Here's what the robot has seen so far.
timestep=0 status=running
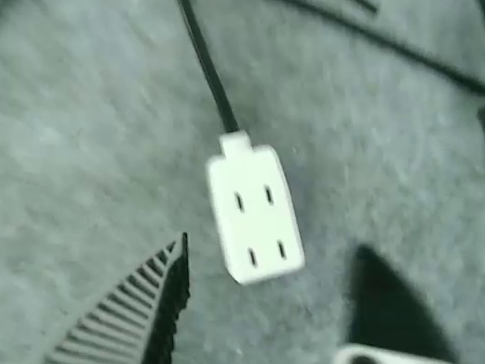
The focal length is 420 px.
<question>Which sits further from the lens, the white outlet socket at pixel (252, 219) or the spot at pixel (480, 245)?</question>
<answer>The spot at pixel (480, 245).</answer>
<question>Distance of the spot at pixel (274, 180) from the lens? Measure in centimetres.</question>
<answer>15.1 centimetres.</answer>
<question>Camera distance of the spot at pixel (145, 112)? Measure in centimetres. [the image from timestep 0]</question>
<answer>16.4 centimetres.</answer>
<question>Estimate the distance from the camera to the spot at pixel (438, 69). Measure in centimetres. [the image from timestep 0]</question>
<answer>18.2 centimetres.</answer>
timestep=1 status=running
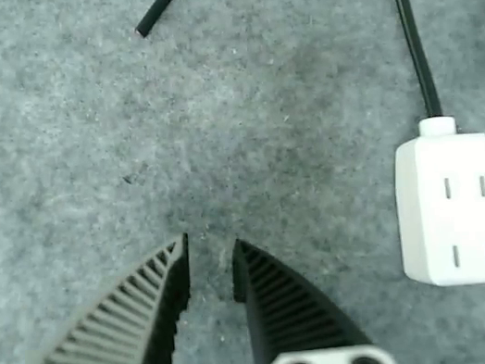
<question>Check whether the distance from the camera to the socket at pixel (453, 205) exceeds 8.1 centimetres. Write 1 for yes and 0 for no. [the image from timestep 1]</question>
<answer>1</answer>
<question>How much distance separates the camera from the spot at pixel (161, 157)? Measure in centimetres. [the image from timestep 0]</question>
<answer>16.5 centimetres.</answer>
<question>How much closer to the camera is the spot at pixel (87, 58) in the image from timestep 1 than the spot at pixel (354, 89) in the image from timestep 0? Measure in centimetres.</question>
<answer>3.3 centimetres.</answer>
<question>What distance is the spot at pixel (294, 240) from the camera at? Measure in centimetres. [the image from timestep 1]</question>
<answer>14.1 centimetres.</answer>
